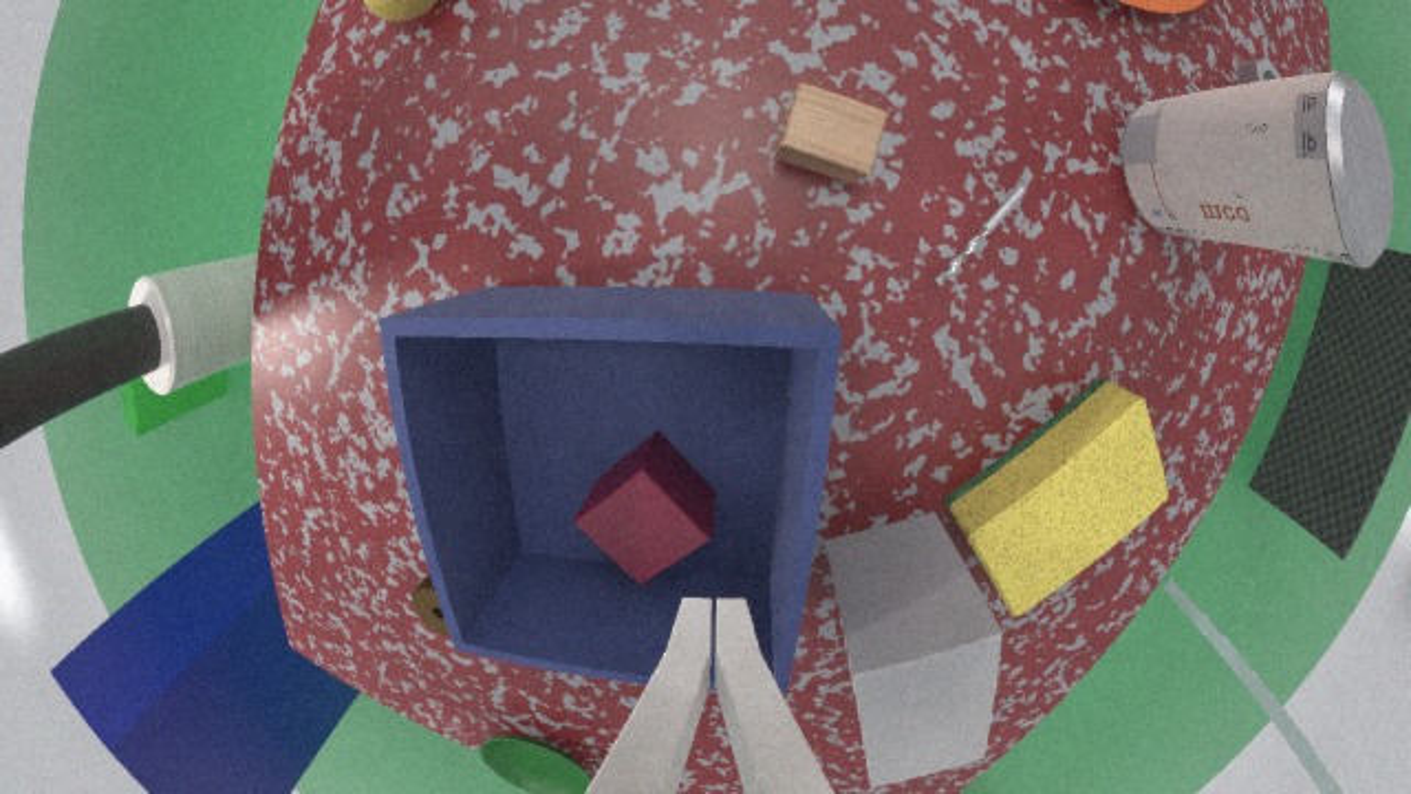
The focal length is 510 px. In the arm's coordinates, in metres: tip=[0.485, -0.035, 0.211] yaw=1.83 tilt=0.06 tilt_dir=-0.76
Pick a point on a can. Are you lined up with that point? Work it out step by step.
Can: at (1215, 192)
Spot straight below the gripper: (731, 414)
Gap right in the picture: about 0.183 m
Gap up in the picture: about 0.113 m
Picture right, in the arm's axes = (cos(yaw), sin(yaw)) = (cos(1.83), sin(1.83)) = (-0.256, 0.967)
Picture up, in the arm's axes = (-sin(yaw), cos(yaw)) = (-0.967, -0.256)
Move = gap right * picture right + gap up * picture up = 0.183 * (-0.256, 0.967) + 0.113 * (-0.967, -0.256) = (-0.156, 0.148) m
New position = tip + move = (0.485, -0.035) + (-0.156, 0.148) = (0.329, 0.113) m
Distance to move = sqrt((-0.156)^2 + 0.148^2) = 0.215 m
Lined up (within 0.02 m)? 0.215 >= 0.02, so no
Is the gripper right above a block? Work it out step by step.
Block: at (649, 510)
Spot straight below the gripper: (731, 414)
Gap right in the picture: about -0.029 m
Gap up in the picture: about -0.026 m
Picture right, in the arm's axes = (cos(yaw), sin(yaw)) = (cos(1.83), sin(1.83)) = (-0.256, 0.967)
Picture up, in the arm's axes = (-sin(yaw), cos(yaw)) = (-0.967, -0.256)
Move = gap right * picture right + gap up * picture up = -0.029 * (-0.256, 0.967) + (-0.026) * (-0.967, -0.256) = (0.033, -0.021) m
New position = tip + move = (0.485, -0.035) + (0.033, -0.021) = (0.518, -0.056) m
Distance to move = sqrt(0.033^2 + (-0.021)^2) = 0.039 m
Lined up (within 0.02 m)? 0.039 >= 0.02, so no
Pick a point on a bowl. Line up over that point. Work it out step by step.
Bowl: at (534, 766)
Spot straight below the gripper: (731, 414)
Gap right in the picture: about -0.147 m
Gap up in the picture: about -0.311 m
Picture right, in the arm's axes = (cos(yaw), sin(yaw)) = (cos(1.83), sin(1.83)) = (-0.256, 0.967)
Picture up, in the arm's axes = (-sin(yaw), cos(yaw)) = (-0.967, -0.256)
Move = gap right * picture right + gap up * picture up = -0.147 * (-0.256, 0.967) + (-0.311) * (-0.967, -0.256) = (0.338, -0.063) m
New position = tip + move = (0.485, -0.035) + (0.338, -0.063) = (0.823, -0.098) m
Distance to move = sqrt(0.338^2 + (-0.063)^2) = 0.344 m
Lined up to begin with (within 0.02 m)? 0.344 >= 0.02, so no
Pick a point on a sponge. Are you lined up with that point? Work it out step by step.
Sponge: at (1063, 495)
Spot straight below the gripper: (731, 414)
Gap right in the picture: about 0.146 m
Gap up in the picture: about -0.021 m
Picture right, in the arm's axes = (cos(yaw), sin(yaw)) = (cos(1.83), sin(1.83)) = (-0.256, 0.967)
Picture up, in the arm's axes = (-sin(yaw), cos(yaw)) = (-0.967, -0.256)
Move = gap right * picture right + gap up * picture up = 0.146 * (-0.256, 0.967) + (-0.021) * (-0.967, -0.256) = (-0.017, 0.147) m
New position = tip + move = (0.485, -0.035) + (-0.017, 0.147) = (0.468, 0.112) m
Distance to move = sqrt((-0.017)^2 + 0.147^2) = 0.148 m
Lined up (within 0.02 m)? 0.148 >= 0.02, so no
